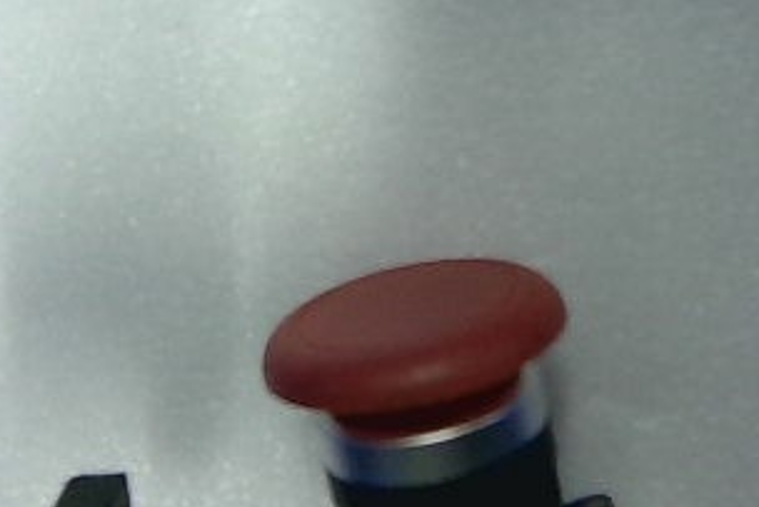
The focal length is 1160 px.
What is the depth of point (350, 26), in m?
0.176
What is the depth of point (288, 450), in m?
0.180
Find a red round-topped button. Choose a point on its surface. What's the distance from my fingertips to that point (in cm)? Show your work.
Where the fingertips would meet: at (496, 497), depth ≈ 16.0 cm
Red round-topped button: at (425, 345), depth ≈ 14.6 cm
Ahead = object depth - fingertip depth = 14.6 - 16.0 = -1.4 cm
Right of the fingertips ≈ -1.0 cm
Down from the fingertips ≈ -2.4 cm
Distance = sqrt(ahead^2 + right^2 + down^2) = sqrt((-1.4)^2 + (-1.0)^2 + (-2.4)^2) = 3.0 cm
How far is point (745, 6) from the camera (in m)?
0.175
